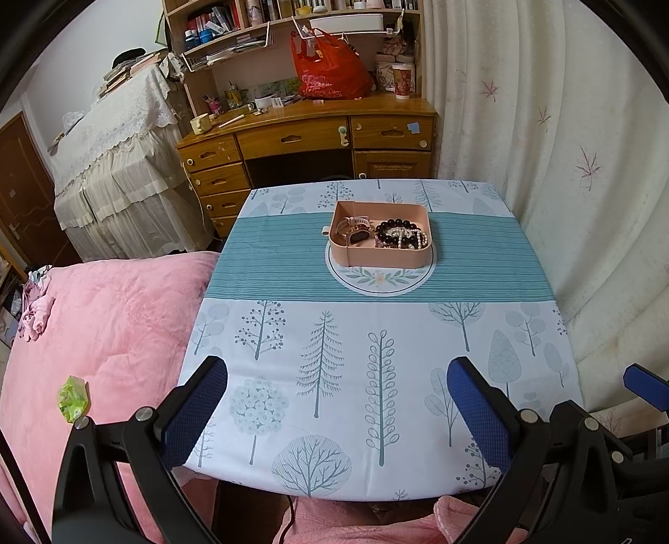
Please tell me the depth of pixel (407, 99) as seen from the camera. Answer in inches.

37.8 inches

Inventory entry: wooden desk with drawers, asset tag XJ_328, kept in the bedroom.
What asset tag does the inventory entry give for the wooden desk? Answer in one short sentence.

The desk's asset tag is XJ_328.

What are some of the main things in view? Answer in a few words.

Table, tablecloth, pink bedding, wooden desk, curtain, door

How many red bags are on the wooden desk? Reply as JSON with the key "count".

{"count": 1}

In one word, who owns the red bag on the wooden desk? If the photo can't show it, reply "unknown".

Unknown

